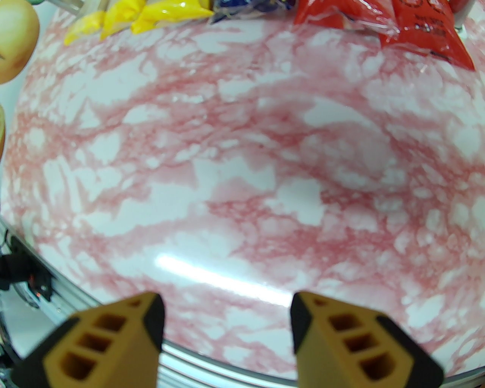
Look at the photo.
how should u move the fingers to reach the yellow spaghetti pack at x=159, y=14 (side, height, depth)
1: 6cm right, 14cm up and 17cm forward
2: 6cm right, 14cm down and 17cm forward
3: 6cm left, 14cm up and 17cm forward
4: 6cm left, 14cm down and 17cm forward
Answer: 3
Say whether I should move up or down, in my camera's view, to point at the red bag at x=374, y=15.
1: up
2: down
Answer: 1
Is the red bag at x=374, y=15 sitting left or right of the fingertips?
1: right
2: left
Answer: 1
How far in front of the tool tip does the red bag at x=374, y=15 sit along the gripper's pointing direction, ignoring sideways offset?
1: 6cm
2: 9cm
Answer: 2
